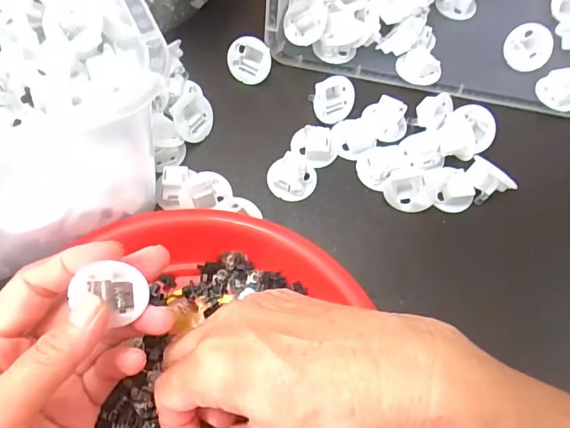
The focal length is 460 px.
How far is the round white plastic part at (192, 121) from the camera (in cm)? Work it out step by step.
Edge pixels: (190, 92), (190, 143)
Actual size ≈ 3.5 cm
Size in the image = 143 − 92 = 51 px
Distance from the camera = focal length × actual size ÷ size in the image = 460 × 3.5 ÷ 51 = 31.6 cm
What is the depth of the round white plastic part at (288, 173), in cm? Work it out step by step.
Edge pixels: (266, 177), (317, 177)
Actual size ≈ 3.4 cm
Size in the image = 317 − 266 = 51 px
Distance from the camera = focal length × actual size ÷ size in the image = 460 × 3.4 ÷ 51 = 30.7 cm
